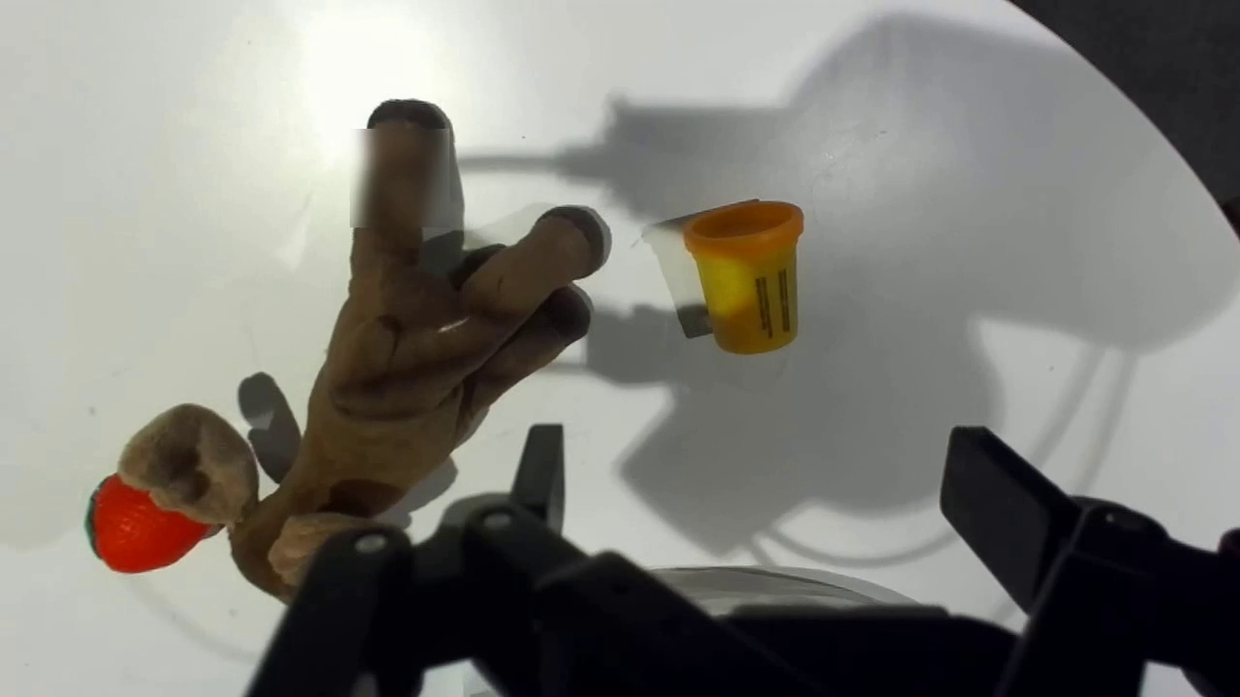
Prompt: Judging by the image, how wide do you think the orange-yellow tub is? [mm]
Response: About 40 millimetres.

Prompt: What does the orange-yellow tub measure lengthwise? [mm]
Response: About 69 millimetres.

